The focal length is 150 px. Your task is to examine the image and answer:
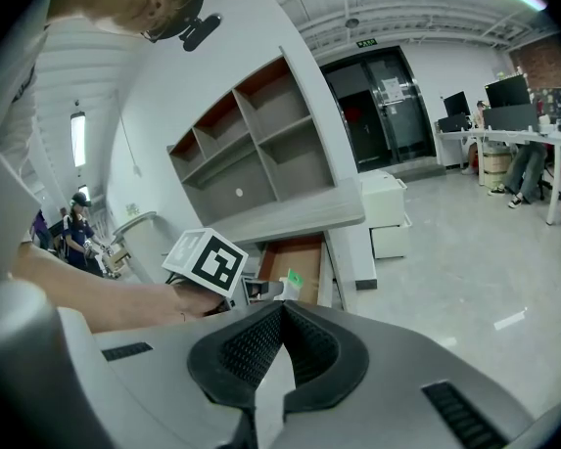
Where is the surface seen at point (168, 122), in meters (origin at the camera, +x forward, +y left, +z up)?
(0.826, 0.830, 0.750)

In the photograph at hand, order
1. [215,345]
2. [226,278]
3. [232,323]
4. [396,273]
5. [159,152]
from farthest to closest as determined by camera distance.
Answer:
[159,152] > [396,273] > [226,278] > [232,323] > [215,345]

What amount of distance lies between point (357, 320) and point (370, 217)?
100.1 cm

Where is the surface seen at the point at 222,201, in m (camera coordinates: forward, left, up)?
(0.953, 0.386, 0.157)

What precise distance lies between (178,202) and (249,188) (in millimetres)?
772

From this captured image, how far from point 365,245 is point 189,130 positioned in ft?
3.80

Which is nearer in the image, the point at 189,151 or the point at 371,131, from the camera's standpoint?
the point at 189,151

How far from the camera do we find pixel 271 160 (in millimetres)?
665

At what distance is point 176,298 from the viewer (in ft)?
0.45

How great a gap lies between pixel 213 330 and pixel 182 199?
4.358 feet

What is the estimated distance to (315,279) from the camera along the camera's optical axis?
1.158 ft

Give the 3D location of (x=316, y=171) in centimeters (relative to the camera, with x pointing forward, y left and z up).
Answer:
(64.7, -16.5, 24.4)

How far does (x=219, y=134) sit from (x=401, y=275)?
1.44 meters

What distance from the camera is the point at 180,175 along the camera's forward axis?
0.85m

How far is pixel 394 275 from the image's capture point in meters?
0.82

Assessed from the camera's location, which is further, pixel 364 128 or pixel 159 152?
pixel 364 128

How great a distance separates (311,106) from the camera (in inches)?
17.56

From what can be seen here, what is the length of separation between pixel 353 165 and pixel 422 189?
2155 mm

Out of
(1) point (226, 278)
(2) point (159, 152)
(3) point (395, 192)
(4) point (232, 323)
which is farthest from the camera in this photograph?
(2) point (159, 152)

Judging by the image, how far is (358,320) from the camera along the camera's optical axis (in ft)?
0.23

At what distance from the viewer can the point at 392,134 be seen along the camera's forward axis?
7.081 ft

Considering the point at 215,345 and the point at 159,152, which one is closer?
the point at 215,345

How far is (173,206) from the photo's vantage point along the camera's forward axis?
121.5 cm
